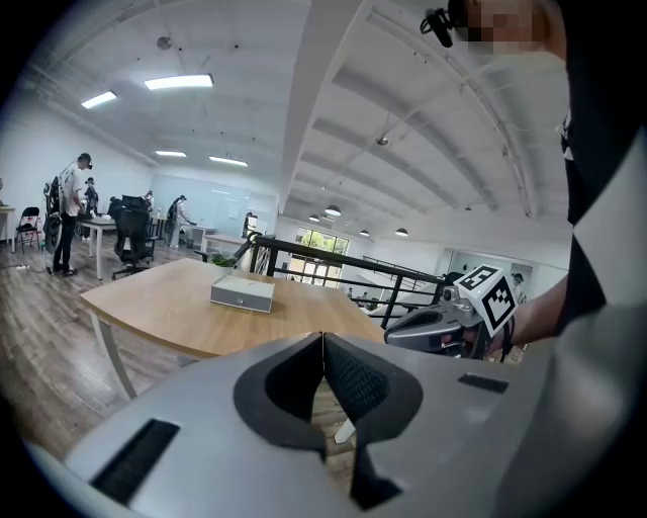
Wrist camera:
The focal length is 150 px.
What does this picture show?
A wide-angle view from a gripper shows a wooden table with a grey box on it in a bright, open room where several people are standing around.
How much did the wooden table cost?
The photo can't tell me the table's price.
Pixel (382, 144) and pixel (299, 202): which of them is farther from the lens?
pixel (299, 202)
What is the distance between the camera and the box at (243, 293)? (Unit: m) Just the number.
0.54
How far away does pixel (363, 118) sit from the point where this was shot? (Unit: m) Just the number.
2.40
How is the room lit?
It's brightly lit by ceiling lights, with some daylight from a window at the back.
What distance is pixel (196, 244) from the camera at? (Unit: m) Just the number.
4.28
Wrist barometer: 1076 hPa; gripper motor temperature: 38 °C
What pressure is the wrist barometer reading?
1076 hPa
